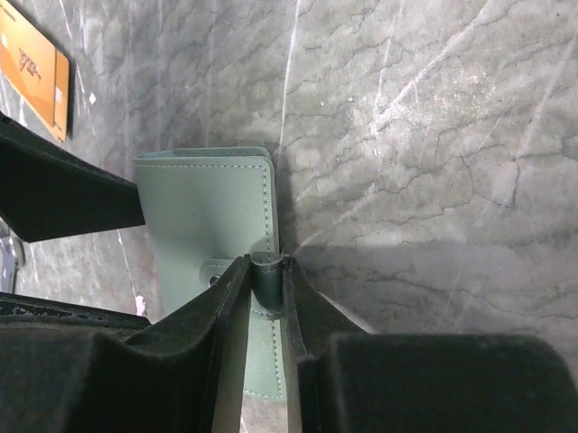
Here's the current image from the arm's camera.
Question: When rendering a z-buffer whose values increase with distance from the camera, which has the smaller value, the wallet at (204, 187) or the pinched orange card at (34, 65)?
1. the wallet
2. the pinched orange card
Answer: 1. the wallet

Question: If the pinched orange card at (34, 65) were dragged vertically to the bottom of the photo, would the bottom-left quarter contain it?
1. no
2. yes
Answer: 2. yes

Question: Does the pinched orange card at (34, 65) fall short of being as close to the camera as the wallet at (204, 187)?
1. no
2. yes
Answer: 2. yes

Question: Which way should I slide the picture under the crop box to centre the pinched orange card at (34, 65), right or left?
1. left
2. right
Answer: 2. right

